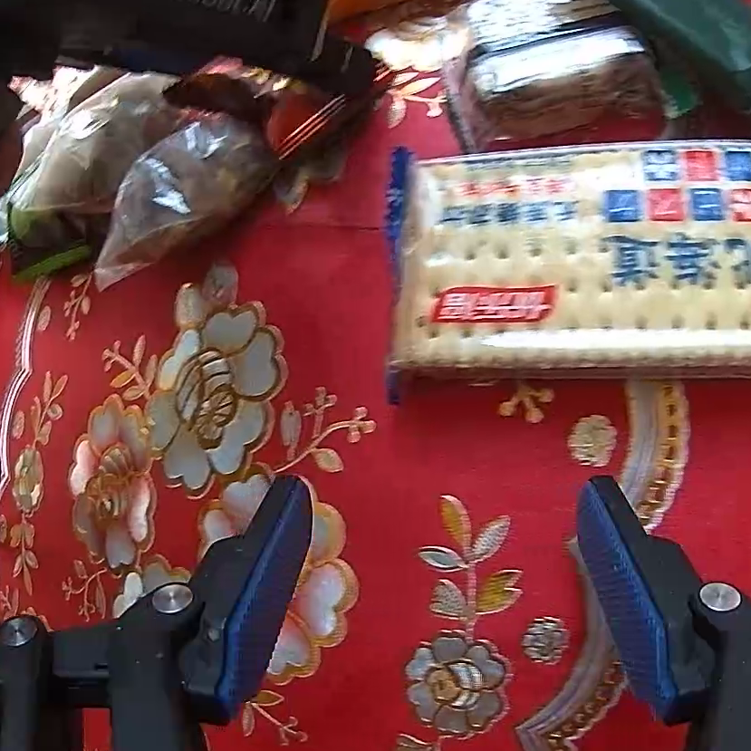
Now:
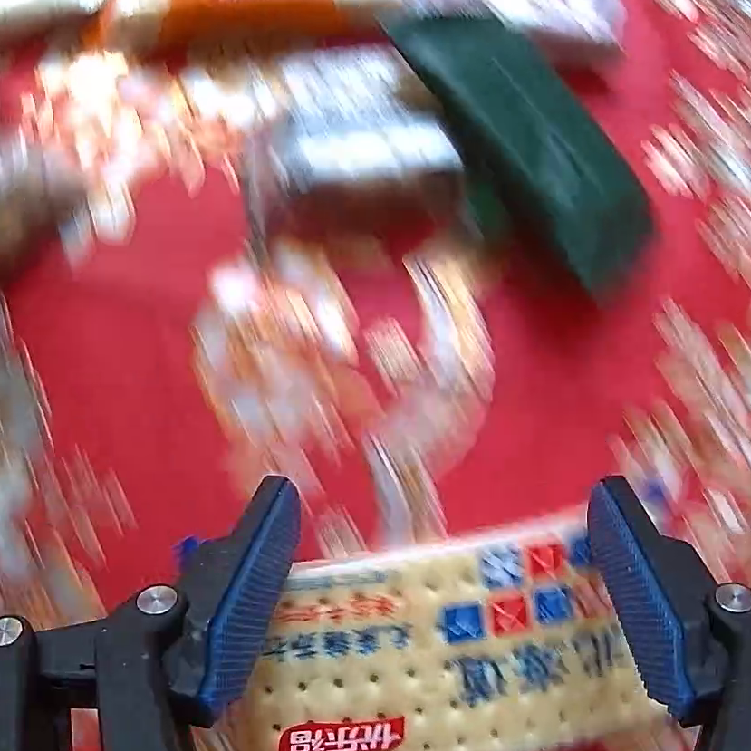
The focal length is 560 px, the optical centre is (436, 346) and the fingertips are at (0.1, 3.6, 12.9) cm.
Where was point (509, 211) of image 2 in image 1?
[700, 85]
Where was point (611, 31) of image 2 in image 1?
out of view
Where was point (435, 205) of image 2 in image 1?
[630, 95]
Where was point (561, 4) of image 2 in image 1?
out of view
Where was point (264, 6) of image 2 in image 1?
out of view
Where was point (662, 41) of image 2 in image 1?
out of view
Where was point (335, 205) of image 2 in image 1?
[538, 106]
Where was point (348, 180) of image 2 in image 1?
[542, 77]
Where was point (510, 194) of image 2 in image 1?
[697, 69]
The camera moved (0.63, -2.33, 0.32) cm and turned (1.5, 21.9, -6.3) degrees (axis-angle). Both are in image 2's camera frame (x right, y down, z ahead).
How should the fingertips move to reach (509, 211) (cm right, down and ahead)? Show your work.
Same point in image 1: (700, 85)
Lens distortion: too large to triangulate
Estimated depth ≈ 14.4 cm
Right of the camera = (x - centre x) × depth / focal length = (509 - 436) × 14.4 / 560 = 1.9 cm
Down from the camera = (y - centre y) × depth / focal length = (211 - 346) × 14.4 / 560 = -3.5 cm
Offset = (right, down, depth) - fingertips = (1.9, -3.5, 14.4) - (0.1, 3.6, 12.9) = (1.8, -7.1, 1.5) cm
Is that point where the fingertips would close? no
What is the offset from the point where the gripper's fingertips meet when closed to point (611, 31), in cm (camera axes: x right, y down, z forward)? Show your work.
Same point in image 1: out of view, so can't triangulate
Estimated depth ≈ 16.8 cm
Right of the camera ≈ 6.2 cm
Down from the camera ≈ -11.1 cm
Offset = (right, down, depth) - fingertips = (6.2, -11.1, 16.8) - (0.1, 3.6, 12.9) = (6.1, -14.7, 3.9) cm
Is that point where the fingertips would close? no
